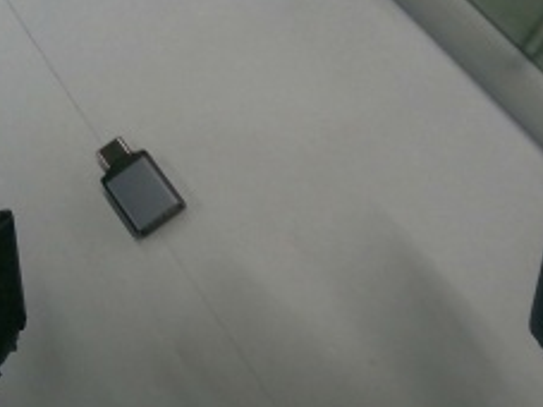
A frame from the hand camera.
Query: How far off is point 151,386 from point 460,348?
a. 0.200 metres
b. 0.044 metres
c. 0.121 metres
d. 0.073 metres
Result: d.
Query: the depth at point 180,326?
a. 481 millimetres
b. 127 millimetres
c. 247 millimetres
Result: b.
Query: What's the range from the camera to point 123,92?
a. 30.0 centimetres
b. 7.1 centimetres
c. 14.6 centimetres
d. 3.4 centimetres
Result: c.
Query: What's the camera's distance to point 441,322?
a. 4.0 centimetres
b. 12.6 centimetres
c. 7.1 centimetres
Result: b.
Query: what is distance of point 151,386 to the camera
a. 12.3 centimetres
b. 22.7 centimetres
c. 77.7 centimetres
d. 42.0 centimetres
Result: a.
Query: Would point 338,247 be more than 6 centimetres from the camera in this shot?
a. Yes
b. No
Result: a.
